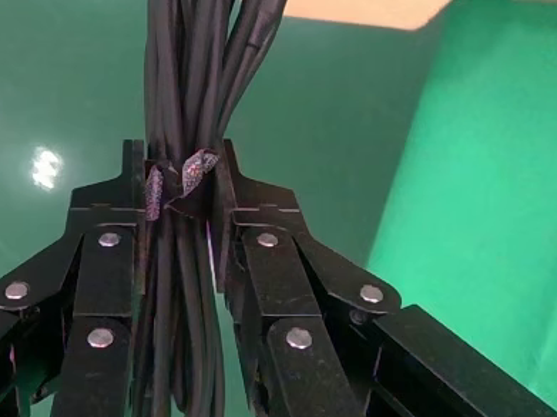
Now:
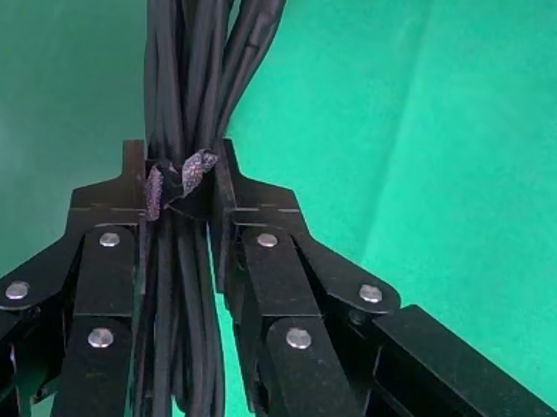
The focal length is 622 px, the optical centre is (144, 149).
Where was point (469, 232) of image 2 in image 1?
out of view
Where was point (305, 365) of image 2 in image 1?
on the gripper
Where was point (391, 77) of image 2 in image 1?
out of view
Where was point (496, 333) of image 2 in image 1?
out of view
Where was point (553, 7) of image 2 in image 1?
out of view
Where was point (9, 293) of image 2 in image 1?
on the gripper
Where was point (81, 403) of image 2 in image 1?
on the gripper
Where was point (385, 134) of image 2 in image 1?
out of view
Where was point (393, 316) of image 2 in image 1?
on the gripper
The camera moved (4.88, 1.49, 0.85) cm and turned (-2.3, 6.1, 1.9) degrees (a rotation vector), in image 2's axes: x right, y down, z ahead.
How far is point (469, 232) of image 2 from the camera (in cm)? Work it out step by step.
In image 1: out of view, so can't triangulate
Depth by eye ≈ 26.3 cm
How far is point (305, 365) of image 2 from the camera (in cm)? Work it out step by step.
In image 1: it moves with the camera, so can't triangulate
Depth by eye ≈ 8.8 cm
